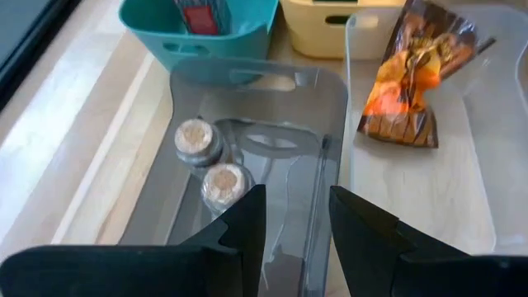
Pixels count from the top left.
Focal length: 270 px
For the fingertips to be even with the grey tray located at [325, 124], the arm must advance 0.159 m.
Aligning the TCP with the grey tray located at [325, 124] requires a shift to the right.
